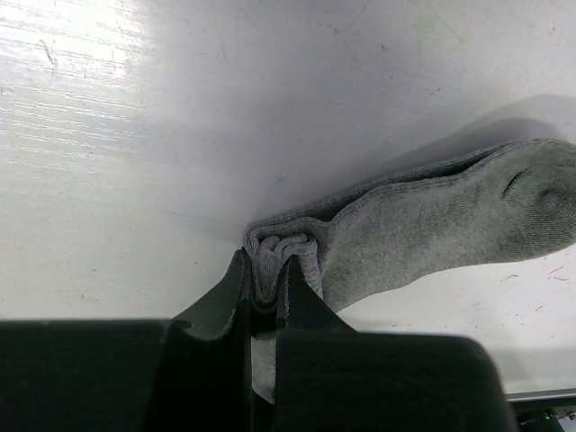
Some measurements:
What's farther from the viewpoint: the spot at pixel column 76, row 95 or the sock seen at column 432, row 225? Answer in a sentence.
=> The sock seen at column 432, row 225 lies farther out.
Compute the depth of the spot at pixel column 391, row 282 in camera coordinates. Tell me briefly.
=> Roughly 0.184 metres.
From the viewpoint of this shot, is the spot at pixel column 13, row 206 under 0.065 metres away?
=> No
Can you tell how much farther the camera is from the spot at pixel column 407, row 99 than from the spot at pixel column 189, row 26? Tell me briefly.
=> Estimated 0.026 metres.
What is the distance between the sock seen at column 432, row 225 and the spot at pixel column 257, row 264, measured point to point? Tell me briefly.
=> Looks like 0.083 metres.
